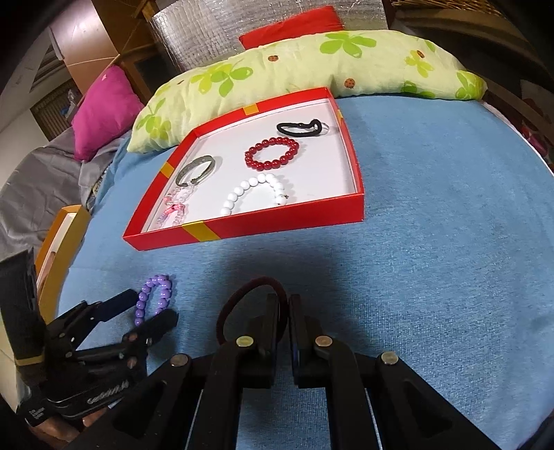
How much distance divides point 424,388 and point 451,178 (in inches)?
7.75

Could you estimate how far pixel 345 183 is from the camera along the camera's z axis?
7.12 inches

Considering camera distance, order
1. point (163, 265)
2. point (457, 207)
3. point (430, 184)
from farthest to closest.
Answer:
point (163, 265), point (430, 184), point (457, 207)

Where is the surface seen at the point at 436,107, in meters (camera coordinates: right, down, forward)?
(0.261, -0.229, 0.228)

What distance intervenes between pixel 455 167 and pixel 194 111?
44.3cm

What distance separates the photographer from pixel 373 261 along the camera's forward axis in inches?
5.42

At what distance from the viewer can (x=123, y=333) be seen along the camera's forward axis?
0.17 meters

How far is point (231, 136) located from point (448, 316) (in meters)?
0.36

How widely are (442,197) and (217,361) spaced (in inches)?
7.96

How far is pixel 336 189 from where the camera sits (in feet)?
0.59

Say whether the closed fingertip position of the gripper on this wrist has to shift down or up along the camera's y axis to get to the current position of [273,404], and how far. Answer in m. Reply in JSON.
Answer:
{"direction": "down", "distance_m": 0.064}

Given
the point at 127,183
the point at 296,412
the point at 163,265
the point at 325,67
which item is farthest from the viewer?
the point at 127,183

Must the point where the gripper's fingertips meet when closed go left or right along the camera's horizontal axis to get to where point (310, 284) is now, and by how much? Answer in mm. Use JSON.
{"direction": "right", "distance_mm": 19}

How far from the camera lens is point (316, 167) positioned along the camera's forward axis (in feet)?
0.67

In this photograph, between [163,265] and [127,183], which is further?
[127,183]

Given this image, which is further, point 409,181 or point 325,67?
point 325,67

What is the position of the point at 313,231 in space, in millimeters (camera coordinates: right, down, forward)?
(26, -10, 166)

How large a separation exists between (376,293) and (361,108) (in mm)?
284

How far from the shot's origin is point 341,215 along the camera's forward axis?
0.503ft

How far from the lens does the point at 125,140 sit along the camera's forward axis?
530mm

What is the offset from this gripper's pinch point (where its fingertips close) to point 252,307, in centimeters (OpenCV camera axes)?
(-2.1, 0.8, 1.8)

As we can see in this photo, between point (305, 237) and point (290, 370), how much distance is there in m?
0.10

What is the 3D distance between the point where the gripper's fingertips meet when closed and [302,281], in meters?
0.02

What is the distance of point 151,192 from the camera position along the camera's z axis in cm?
26.4

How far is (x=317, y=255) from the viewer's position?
0.503ft

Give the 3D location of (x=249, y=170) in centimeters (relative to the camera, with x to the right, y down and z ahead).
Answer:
(-3.6, -8.6, 23.5)

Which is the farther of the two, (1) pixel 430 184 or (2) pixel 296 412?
(1) pixel 430 184
